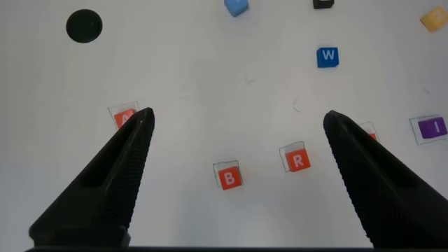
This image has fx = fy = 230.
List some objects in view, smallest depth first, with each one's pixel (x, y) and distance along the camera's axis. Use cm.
- red letter cube: [229, 178]; 34.1 cm
- red letter cube: [120, 118]; 34.3 cm
- red letter cube: [295, 157]; 34.7 cm
- purple letter cube: [435, 127]; 36.1 cm
- blue letter cube: [326, 57]; 36.4 cm
- dark green round object: [84, 26]; 36.7 cm

